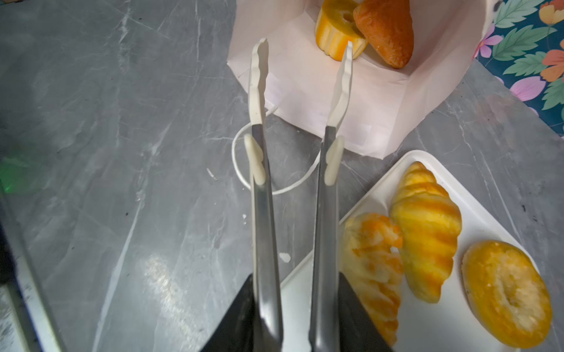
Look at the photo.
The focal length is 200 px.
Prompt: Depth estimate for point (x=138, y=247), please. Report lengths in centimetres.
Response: 20.2 centimetres

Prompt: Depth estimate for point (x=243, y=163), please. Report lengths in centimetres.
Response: 24.9 centimetres

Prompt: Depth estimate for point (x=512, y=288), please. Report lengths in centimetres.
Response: 21.7 centimetres

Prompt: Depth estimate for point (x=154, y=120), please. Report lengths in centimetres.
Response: 24.9 centimetres

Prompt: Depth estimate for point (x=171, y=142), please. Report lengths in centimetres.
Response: 24.4 centimetres

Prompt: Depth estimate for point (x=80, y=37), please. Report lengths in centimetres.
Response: 27.1 centimetres

